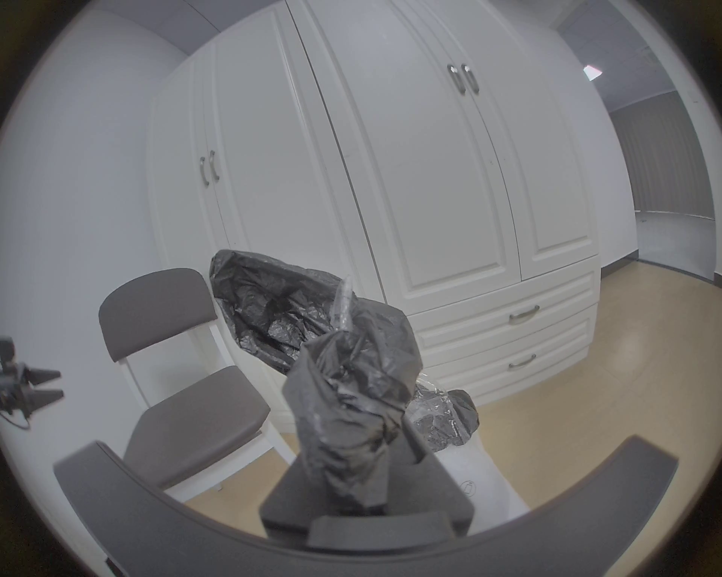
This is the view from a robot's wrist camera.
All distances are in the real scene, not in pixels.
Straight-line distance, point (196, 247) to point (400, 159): 26.9 in.
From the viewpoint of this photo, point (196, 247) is 20.7 in away.
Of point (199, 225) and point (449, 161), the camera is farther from point (199, 225).
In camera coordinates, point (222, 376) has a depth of 18.1 in.
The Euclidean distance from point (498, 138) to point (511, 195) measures 6.4 in.
